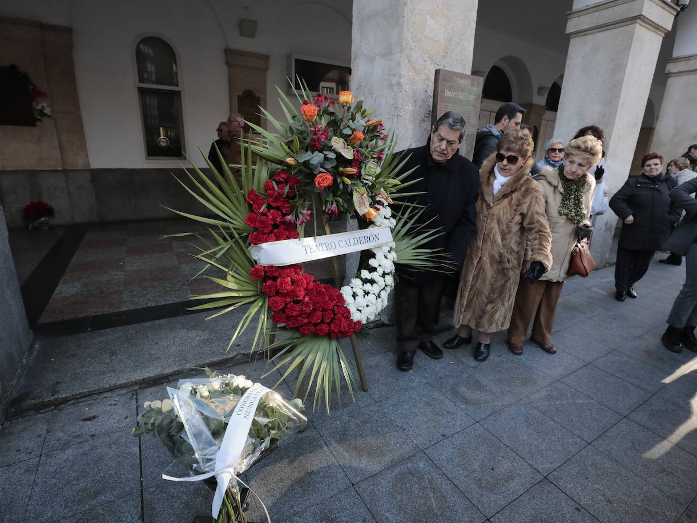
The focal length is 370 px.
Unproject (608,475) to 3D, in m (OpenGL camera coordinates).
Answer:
(1.50, -1.23, -2.16)

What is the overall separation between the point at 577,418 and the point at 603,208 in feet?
9.08

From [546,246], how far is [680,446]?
1525 millimetres

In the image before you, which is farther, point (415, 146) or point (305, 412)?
point (415, 146)

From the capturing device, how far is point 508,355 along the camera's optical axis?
3.41m

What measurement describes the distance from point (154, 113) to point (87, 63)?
1290 mm

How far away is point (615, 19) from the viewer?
204 inches

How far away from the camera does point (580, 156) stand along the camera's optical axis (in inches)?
119

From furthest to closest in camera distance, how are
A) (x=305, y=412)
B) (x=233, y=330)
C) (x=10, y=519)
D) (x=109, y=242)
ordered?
(x=109, y=242) > (x=233, y=330) > (x=305, y=412) > (x=10, y=519)

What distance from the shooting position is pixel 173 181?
7724mm

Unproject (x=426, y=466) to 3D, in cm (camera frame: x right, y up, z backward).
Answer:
(45, -118, -214)

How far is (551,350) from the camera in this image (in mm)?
3473

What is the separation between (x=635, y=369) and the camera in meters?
3.30

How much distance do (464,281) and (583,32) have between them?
4880 millimetres

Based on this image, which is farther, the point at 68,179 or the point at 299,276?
the point at 68,179

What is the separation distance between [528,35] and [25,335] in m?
12.7

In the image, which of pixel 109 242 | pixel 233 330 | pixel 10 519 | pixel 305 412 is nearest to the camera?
pixel 10 519

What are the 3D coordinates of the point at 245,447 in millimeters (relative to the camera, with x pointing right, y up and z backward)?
(-394, -710, -1413)

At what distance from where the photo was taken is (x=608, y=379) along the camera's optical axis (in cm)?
312

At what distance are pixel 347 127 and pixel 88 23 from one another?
7.24 meters

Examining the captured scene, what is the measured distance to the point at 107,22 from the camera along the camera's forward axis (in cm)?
658

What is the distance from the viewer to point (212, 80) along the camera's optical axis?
7.62 metres

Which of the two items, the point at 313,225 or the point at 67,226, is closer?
the point at 313,225
